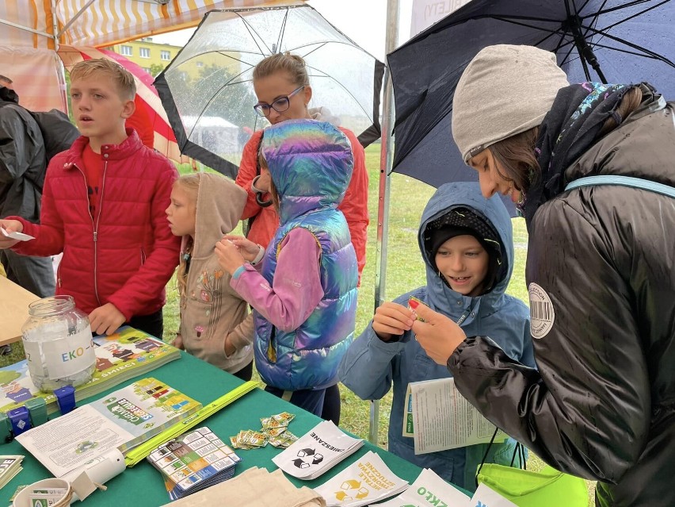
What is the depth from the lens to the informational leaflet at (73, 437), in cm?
115.2
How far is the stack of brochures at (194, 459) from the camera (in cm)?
107.0
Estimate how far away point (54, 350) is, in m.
1.333
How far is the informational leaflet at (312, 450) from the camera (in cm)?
111.8
